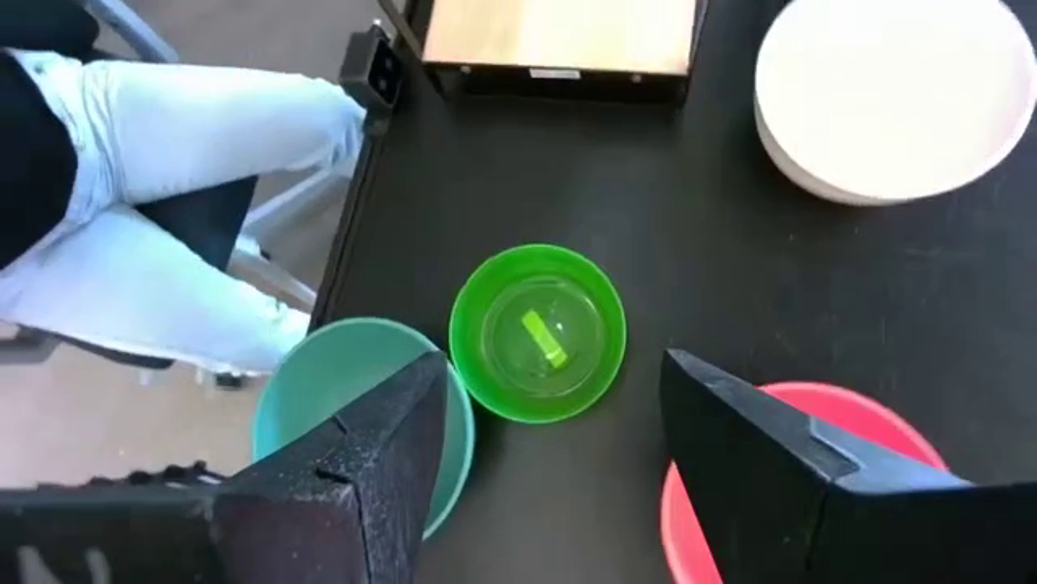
The breadth of the small round green plastic bowl located at 538,322 is about 12 centimetres.
In this image, the depth of the teal bowl located at 347,357 is roughly 37 centimetres.
The teal bowl located at 347,357 and the small round green plastic bowl located at 538,322 sit about 14 centimetres from each other.
